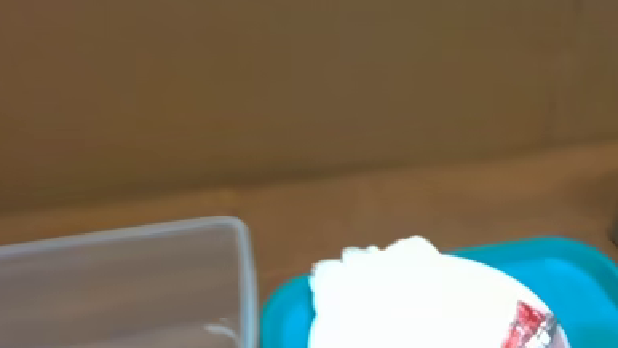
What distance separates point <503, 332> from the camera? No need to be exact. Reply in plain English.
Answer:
The camera sees point <503, 332> at a depth of 39 cm.
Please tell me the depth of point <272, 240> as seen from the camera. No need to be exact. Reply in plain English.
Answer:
Seen from the camera, point <272, 240> lies at a depth of 53 cm.
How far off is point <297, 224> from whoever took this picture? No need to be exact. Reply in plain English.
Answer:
The z-distance from the camera to point <297, 224> is 55 cm.
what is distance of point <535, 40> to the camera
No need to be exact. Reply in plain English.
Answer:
Point <535, 40> sits 55 cm from the camera.
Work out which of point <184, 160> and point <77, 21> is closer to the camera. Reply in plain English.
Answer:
For point <184, 160> versus point <77, 21>, closer to the camera is point <77, 21>.
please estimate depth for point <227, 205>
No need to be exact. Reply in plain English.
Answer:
Point <227, 205> appears at a camera distance of 59 cm.
